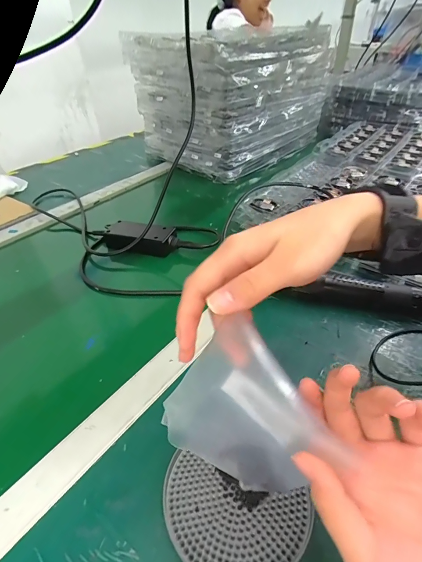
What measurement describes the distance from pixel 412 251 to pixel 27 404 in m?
0.84

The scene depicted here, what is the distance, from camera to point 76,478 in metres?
0.28

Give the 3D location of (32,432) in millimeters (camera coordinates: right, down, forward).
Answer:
(-414, 352, 745)

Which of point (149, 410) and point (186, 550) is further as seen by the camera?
point (149, 410)

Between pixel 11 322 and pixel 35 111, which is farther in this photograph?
pixel 35 111

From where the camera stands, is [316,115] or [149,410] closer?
[149,410]

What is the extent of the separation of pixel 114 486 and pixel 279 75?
786 mm

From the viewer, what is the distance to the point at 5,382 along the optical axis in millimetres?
723

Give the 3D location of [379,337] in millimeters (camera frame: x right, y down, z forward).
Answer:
(201, 68, 384)

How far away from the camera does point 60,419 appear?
781mm

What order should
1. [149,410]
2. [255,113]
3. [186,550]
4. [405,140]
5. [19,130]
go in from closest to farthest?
[186,550]
[149,410]
[255,113]
[405,140]
[19,130]

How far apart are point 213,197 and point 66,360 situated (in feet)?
1.79

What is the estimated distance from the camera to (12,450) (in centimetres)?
71.1

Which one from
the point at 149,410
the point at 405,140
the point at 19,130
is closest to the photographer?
the point at 149,410

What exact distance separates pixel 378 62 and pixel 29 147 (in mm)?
1822

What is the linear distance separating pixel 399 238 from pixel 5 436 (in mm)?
853

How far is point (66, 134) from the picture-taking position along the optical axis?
58.15 inches

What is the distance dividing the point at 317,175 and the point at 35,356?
0.76 metres

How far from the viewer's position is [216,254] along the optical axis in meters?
0.21

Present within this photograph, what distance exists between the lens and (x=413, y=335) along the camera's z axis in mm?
384

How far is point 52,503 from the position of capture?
0.856ft

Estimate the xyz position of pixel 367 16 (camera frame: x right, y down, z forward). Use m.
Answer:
(0.847, -1.434, 1.737)

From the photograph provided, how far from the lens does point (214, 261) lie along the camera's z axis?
0.684ft
